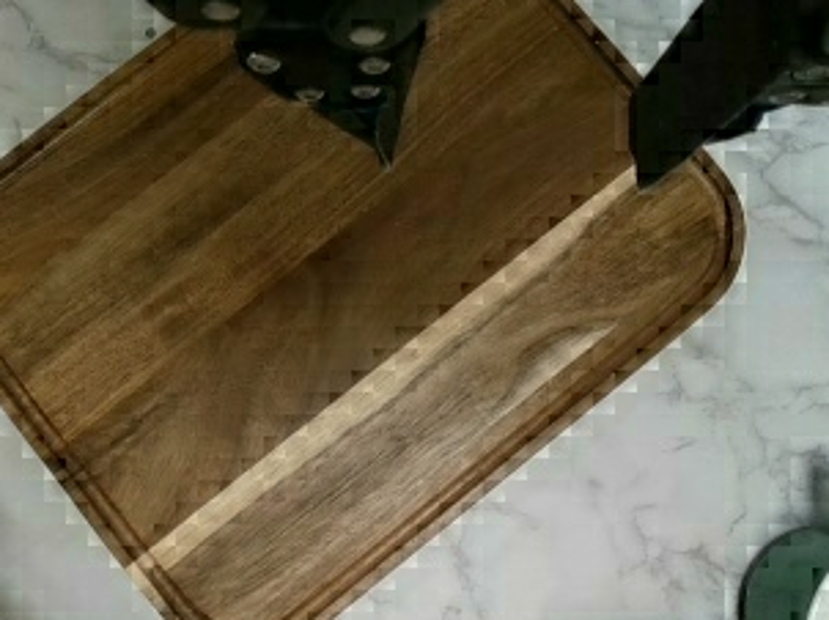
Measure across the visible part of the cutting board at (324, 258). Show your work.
Physical size ≈ 39.0 cm
Edges: (59, 475), (599, 34)
Apparent size = √((599 - 59)² + (475 - 34)²) = 697 px
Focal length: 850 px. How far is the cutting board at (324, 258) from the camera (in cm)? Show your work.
Distance = focal length × physical size / apparent size = 850 × 39.0 / 697 = 47.6 cm
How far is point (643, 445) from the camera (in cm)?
47.6
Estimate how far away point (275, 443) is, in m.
0.46
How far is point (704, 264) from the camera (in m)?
0.48
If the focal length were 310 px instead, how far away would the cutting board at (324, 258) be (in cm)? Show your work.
Distance = focal length × physical size / apparent size = 310 × 39.0 / 697 = 17.3 cm
